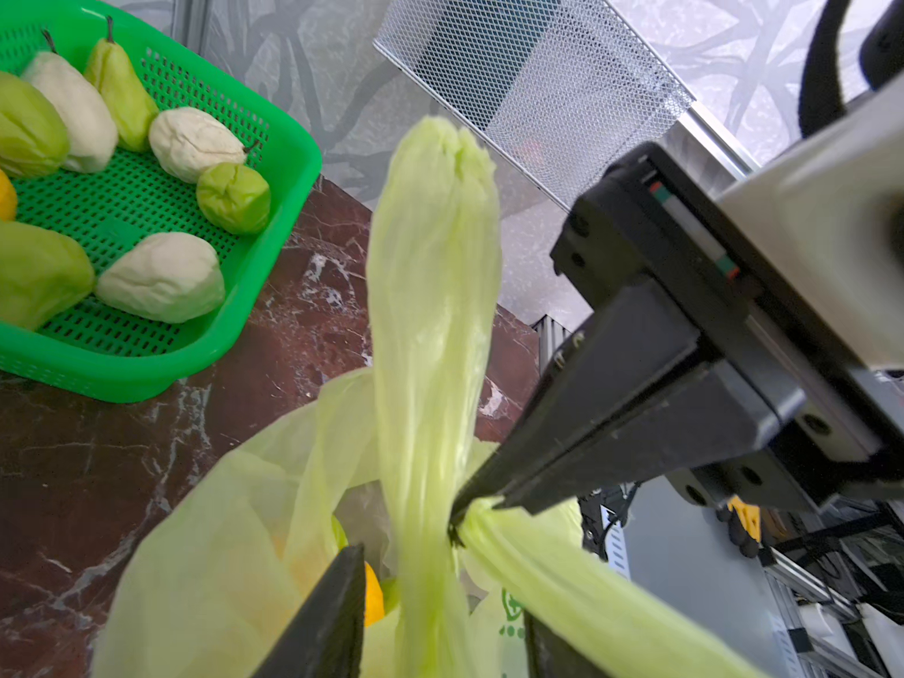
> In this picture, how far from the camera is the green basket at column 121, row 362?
approximately 221 millimeters
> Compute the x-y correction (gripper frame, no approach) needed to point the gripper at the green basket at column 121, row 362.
184 millimeters to the left and 20 millimeters down
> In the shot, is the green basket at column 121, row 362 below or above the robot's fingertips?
above
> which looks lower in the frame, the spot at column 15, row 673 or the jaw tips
the spot at column 15, row 673
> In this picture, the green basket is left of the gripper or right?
left
